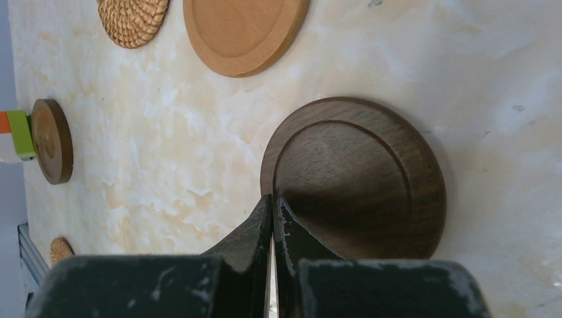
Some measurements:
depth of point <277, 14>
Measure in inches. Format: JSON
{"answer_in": 5.4}
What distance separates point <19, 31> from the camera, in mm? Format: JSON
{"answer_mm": 398}
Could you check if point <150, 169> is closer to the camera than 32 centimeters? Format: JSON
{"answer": true}
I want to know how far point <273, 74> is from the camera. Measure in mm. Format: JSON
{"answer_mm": 151}
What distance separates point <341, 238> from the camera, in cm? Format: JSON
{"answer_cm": 13.3}
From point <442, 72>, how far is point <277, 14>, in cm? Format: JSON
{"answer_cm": 7.9}
